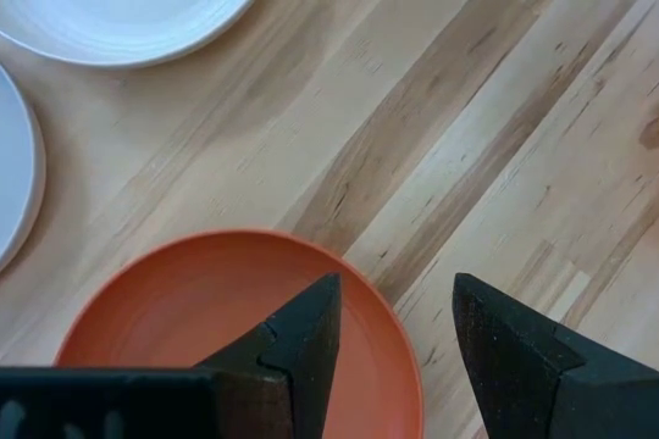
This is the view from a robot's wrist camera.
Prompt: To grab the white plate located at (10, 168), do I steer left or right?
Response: left

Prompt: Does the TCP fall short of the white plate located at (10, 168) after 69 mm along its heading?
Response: yes

